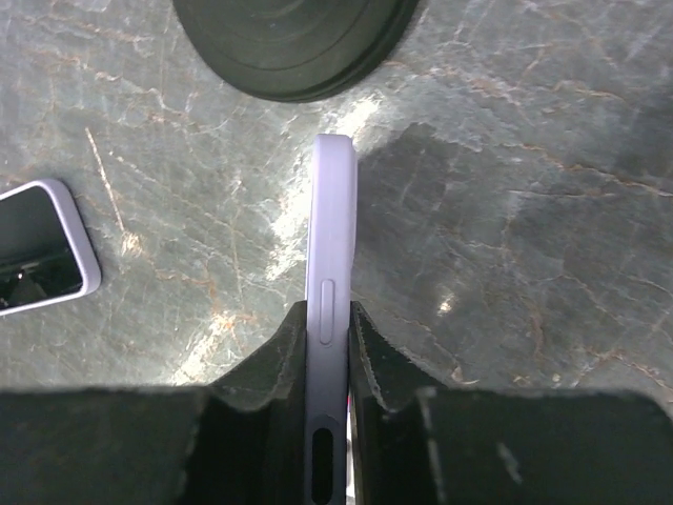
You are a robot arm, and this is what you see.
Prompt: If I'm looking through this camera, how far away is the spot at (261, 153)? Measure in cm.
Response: From the lens, the spot at (261, 153) is about 19.8 centimeters away.

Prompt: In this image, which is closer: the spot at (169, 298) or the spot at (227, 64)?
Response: Looking at the spot at (169, 298) and the spot at (227, 64), the camera sits closer to the spot at (227, 64).

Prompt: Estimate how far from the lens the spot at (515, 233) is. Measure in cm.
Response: From the lens, the spot at (515, 233) is about 16.8 centimeters away.

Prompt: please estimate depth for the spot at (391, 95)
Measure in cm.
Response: The camera is separated from the spot at (391, 95) by 17.0 centimeters.

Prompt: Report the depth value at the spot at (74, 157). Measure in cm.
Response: The spot at (74, 157) is at a depth of 24.2 centimeters.

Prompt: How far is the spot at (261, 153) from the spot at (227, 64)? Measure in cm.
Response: The distance from the spot at (261, 153) to the spot at (227, 64) is 4.1 centimeters.

